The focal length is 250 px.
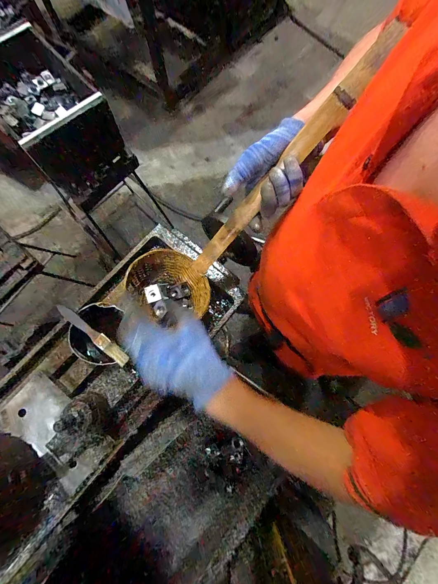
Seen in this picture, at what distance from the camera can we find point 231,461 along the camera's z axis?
53.0 centimetres

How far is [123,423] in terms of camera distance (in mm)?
424

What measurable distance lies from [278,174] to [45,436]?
0.527m

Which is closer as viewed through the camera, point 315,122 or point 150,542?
point 315,122

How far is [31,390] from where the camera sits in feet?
1.382

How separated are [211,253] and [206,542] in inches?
22.21

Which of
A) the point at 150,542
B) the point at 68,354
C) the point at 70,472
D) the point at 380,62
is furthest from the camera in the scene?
the point at 150,542

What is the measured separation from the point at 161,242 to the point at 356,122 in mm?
369

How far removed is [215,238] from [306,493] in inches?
19.68

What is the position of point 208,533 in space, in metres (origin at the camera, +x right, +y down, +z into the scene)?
(-0.022, 0.482, 0.499)

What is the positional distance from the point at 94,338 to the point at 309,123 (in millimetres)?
422

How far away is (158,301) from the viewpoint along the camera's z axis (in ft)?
1.356

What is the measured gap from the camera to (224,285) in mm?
495

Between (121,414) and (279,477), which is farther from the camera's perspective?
(279,477)

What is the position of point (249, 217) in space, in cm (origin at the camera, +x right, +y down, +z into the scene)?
(4.4, -10.6, 35.9)

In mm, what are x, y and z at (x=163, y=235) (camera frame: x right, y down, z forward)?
(-113, -116, 510)

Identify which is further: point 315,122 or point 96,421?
point 96,421

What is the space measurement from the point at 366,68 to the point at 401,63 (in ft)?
0.126

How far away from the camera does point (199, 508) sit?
52.0 cm

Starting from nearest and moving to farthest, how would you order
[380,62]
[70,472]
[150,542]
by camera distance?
[380,62], [70,472], [150,542]

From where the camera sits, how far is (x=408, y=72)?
22.7 centimetres

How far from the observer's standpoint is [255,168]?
1.022ft

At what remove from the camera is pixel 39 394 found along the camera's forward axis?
1.380 ft
